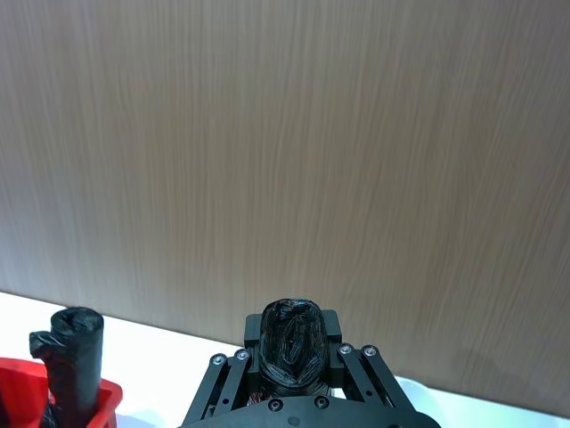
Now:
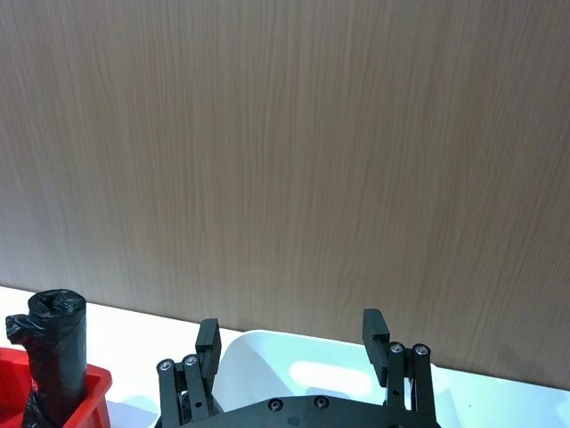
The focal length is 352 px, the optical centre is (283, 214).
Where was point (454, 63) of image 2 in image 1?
[458, 106]
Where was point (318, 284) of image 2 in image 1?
[321, 305]
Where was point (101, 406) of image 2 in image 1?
[112, 419]
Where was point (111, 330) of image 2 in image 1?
[118, 341]
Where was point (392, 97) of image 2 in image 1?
[398, 134]
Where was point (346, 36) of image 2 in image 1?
[357, 76]
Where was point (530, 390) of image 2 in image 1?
[522, 414]
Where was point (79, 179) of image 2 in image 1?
[94, 195]
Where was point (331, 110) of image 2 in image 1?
[341, 142]
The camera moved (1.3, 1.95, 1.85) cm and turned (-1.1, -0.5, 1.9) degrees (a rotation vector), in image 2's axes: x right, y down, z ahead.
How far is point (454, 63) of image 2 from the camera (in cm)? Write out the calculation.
Match in image 1: (458, 106)
Lens distortion: small
Corrected for the turn = (458, 106) rotated by (1.1, 0.5, -1.9) degrees = (459, 92)
Disparity in y = 92 - 63 = 29 px
Pixels from centre = 92 - 214 = -122 px
Depth = (focal length × move down - pixels from centre × move ahead) / disparity = (352 × 1.95 - (-122) × 1.85) / 29 = (686.4 - (-225.7)) / 29 = 912.1 / 29 = 31.5 cm
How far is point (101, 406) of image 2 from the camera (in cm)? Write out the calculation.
Match in image 1: (112, 419)
Lens distortion: small
Corrected for the turn = (112, 419) rotated by (1.1, 0.5, -1.9) degrees = (124, 415)
Disparity in x = 124 - 101 = 23 px
Pixels from centre = 124 - 283 = -159 px
Depth = (focal length × move right - pixels from centre × move ahead) / disparity = (352 × 1.3 - (-159) × 1.85) / 23 = (457.6 - (-294.15)) / 23 = 751.75 / 23 = 32.7 cm
